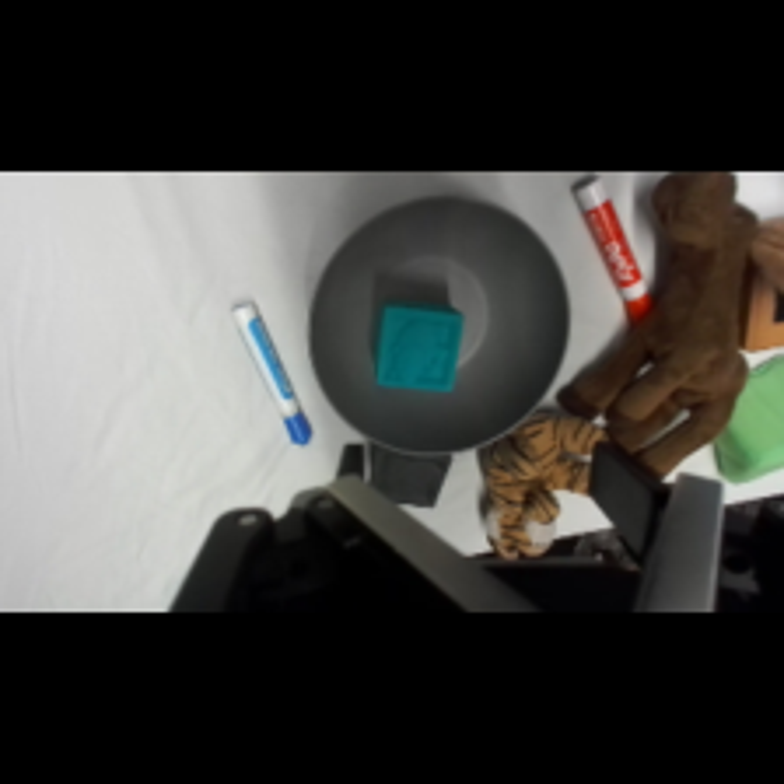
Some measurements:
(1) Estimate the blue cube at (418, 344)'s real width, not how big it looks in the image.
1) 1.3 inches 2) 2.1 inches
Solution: 2)
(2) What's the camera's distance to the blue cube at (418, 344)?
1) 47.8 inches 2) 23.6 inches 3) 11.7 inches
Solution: 3)
